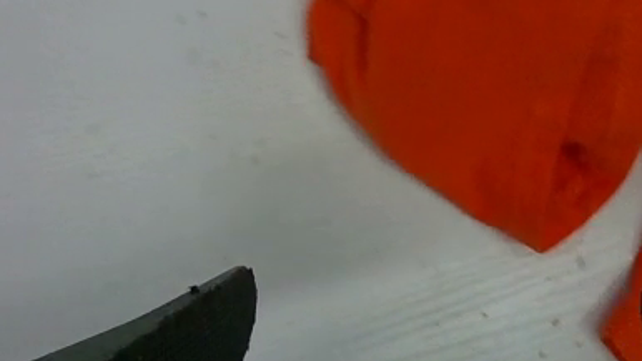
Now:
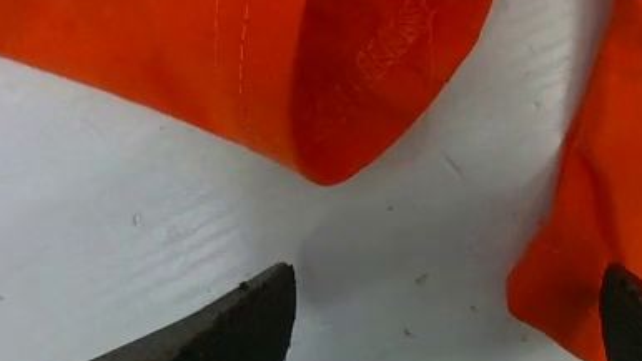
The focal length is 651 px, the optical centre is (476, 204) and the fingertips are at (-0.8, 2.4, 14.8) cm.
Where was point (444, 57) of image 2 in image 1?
[595, 202]
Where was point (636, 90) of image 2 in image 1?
out of view
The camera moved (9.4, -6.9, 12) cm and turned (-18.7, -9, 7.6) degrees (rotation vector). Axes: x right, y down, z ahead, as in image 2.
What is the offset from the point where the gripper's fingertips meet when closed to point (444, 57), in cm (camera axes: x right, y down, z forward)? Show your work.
Match in image 1: (595, 202)
Lens distortion: small
Corrected for the turn = (595, 202) rotated by (18.7, 9, -7.6) degrees = (700, -49)
Shift in x = 700 - 444 = 256 px
Pixels from centre = 700 - 476 = 224 px
Depth = (focal length · move right - pixels from centre · move ahead) / shift = (651 · 9.4 - 224 · 12) / 256 = (6119.4 - 2688) / 256 = 3431.4 / 256 = 13.4 cm
Right of the camera = (x - centre x) · depth / focal length = (444 - 476) · 13.4 / 651 = -0.7 cm
Down from the camera = (y - centre y) · depth / focal length = (57 - 204) · 13.4 / 651 = -3.0 cm
From the fingertips = (right, down, depth) - fingertips = (-0.7, -3.0, 13.4) - (-0.8, 2.4, 14.8) = (0.1, -5.4, -1.4) cm
Between the fingers? no
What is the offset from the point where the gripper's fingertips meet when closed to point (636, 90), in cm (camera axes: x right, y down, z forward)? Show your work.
Match in image 1: out of view, so can't triangulate
Estimated depth ≈ 14.1 cm
Right of the camera = (x - centre x) · depth / focal length = (636 - 476) · 14.1 / 651 = 3.5 cm
Down from the camera = (y - centre y) · depth / focal length = (90 - 204) · 14.1 / 651 = -2.5 cm
From the fingertips = (right, down, depth) - fingertips = (3.5, -2.5, 14.1) - (-0.8, 2.4, 14.8) = (4.3, -4.9, -0.7) cm
Between the fingers? no
